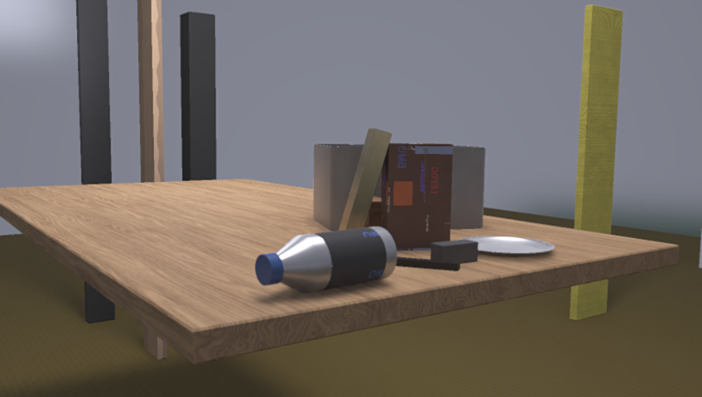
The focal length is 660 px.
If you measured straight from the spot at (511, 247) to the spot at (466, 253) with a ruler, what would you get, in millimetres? about 128mm
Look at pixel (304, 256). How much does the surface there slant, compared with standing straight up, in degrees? about 28 deg
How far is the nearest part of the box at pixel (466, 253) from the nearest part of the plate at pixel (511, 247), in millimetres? about 20mm
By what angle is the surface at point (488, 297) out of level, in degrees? about 90 deg
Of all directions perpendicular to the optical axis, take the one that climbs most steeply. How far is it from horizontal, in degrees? about 84 deg
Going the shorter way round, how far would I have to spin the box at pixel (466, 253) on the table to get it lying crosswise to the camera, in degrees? about 32 deg
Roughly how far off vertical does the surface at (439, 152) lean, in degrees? about 0 deg
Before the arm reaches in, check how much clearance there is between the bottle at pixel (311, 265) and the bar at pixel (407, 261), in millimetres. about 60mm
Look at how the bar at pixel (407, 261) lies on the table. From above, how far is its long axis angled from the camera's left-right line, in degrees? about 19 deg
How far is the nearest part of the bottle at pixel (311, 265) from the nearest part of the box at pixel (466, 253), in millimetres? about 107mm
